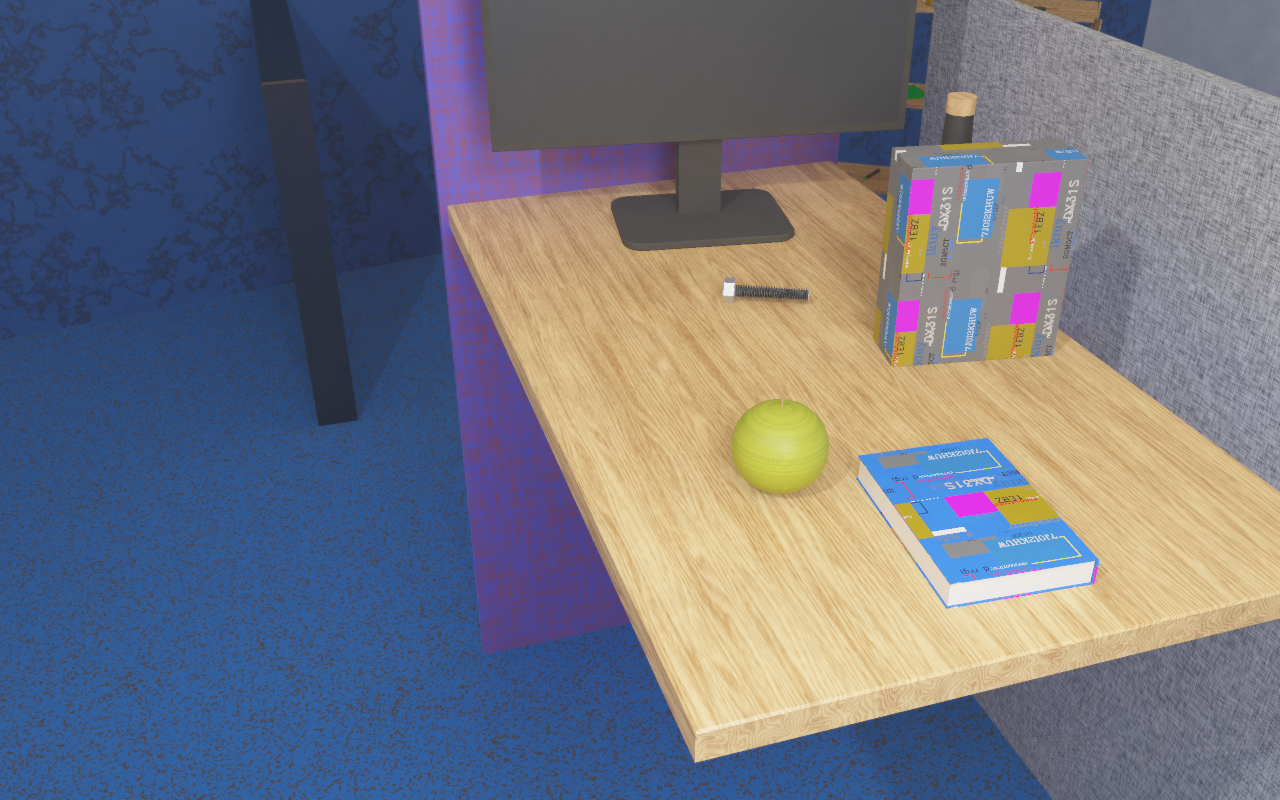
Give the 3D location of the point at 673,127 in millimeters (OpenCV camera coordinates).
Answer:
(42, -339, 1491)

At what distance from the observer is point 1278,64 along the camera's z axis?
12.998 ft

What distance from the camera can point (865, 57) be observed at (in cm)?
148.1

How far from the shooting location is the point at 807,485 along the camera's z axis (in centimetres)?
100.9

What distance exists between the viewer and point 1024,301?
1.201m

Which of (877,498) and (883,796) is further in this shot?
(883,796)

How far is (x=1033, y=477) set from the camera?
3.432 ft

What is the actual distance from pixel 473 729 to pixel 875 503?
1.071m

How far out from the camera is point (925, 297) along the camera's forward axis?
1184 mm

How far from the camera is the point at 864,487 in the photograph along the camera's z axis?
1.033m

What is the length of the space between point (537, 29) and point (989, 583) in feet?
2.814

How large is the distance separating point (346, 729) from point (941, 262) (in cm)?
122.7

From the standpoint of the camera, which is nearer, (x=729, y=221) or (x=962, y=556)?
(x=962, y=556)

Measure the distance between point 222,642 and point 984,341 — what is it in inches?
56.68

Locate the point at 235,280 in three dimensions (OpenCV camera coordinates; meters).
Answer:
(-1.100, -0.325, 3.258)

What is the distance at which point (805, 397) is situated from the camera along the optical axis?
1.169 m

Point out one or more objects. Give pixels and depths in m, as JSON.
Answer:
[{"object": "bolt", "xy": [760, 292], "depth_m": 1.342}, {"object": "book", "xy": [974, 523], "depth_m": 0.948}]

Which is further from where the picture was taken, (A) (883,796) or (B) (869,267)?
(A) (883,796)
